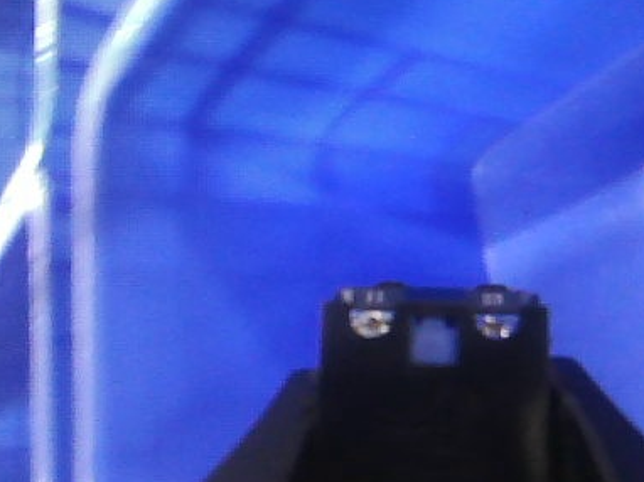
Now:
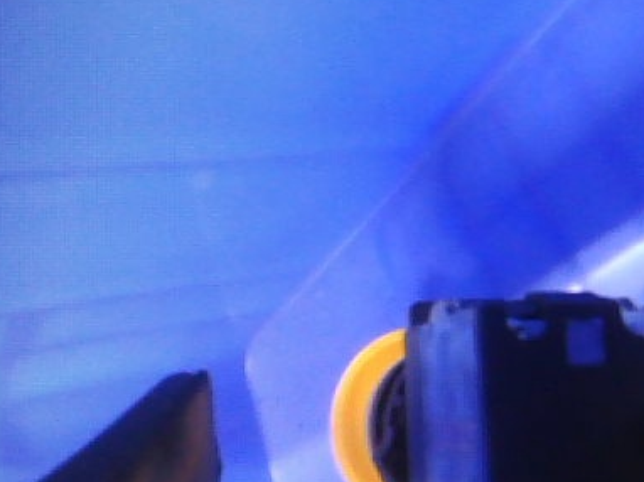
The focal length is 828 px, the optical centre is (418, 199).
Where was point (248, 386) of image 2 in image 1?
[473, 190]
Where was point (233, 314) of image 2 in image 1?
[498, 116]
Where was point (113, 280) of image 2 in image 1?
[475, 43]
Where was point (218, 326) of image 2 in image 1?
[481, 126]
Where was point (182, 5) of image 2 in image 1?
out of view
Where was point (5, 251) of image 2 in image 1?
out of view
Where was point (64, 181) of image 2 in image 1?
out of view
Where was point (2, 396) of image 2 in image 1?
[328, 138]
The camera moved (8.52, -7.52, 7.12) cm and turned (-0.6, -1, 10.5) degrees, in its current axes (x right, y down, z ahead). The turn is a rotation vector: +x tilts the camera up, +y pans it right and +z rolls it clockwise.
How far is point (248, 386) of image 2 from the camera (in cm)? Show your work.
Match in image 1: (473, 190)
Lens distortion: small
Without the rotation = (473, 190) rotated by (0.6, 1, -10.5) degrees = (484, 170)
Parallax in x = 484 - 248 = 236 px
Pixels from centre = 484 - 418 = 66 px
Depth = (focal length * move right - pixels from centre * move ahead) / parallax = (828 * 8.52 - 66 * 7.12) / 236 = (7054.56 - 469.92) / 236 = 6584.64 / 236 = 27.9 cm
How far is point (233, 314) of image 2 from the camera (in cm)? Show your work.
Match in image 1: (498, 116)
Lens distortion: small
Without the rotation = (498, 116) rotated by (0.6, 1, -10.5) degrees = (495, 93)
Parallax in x = 495 - 233 = 262 px
Pixels from centre = 495 - 418 = 77 px
Depth = (focal length * move right - pixels from centre * move ahead) / parallax = (828 * 8.52 - 77 * 7.12) / 262 = (7054.56 - 548.24) / 262 = 6506.32 / 262 = 24.8 cm
